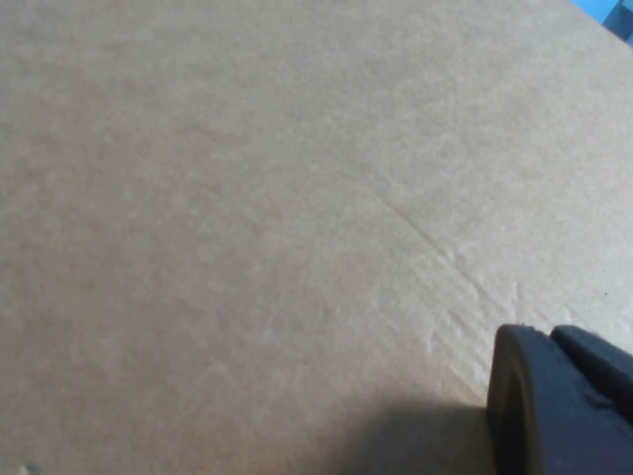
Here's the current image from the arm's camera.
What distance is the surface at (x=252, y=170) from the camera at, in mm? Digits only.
138
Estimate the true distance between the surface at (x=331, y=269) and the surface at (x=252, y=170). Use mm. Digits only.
30
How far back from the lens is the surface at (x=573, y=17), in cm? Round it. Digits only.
24
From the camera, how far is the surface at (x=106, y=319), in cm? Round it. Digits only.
11
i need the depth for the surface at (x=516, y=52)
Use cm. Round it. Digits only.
21
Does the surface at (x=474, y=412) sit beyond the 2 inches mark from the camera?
Yep
